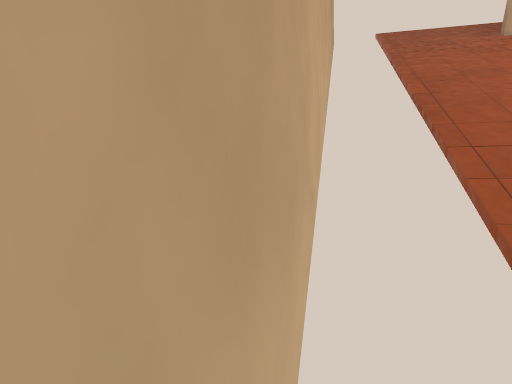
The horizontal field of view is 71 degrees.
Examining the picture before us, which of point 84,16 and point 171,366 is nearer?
point 84,16

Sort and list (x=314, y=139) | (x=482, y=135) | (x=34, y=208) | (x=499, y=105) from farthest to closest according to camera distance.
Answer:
1. (x=499, y=105)
2. (x=482, y=135)
3. (x=314, y=139)
4. (x=34, y=208)

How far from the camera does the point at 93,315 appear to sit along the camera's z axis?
12.6 cm

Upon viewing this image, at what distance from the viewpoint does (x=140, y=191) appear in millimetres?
156

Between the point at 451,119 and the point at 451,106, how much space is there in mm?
228

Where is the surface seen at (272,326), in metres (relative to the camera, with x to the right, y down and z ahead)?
(0.021, 0.171, 0.461)

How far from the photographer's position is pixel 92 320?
4.95 inches

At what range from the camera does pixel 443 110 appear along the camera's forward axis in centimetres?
204.1

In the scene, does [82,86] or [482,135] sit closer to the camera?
[82,86]

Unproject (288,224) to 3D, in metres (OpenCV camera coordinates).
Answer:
(0.054, 0.054, 0.601)

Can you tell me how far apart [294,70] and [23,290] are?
642 millimetres

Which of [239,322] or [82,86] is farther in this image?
[239,322]

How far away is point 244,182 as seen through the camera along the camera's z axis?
0.325 metres

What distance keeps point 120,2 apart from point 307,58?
2.819ft

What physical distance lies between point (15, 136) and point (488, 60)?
3.611 metres

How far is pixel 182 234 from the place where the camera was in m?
0.197

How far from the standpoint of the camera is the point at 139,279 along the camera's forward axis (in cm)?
15.5

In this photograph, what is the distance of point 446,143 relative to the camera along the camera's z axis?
1658mm

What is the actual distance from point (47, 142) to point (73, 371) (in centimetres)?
7.3

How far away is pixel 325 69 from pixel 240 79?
1.871 meters

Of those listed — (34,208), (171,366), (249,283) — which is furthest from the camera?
(249,283)

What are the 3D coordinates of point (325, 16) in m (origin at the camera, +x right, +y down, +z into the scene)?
(0.388, -0.980, 2.020)

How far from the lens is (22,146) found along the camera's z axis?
9.8 cm
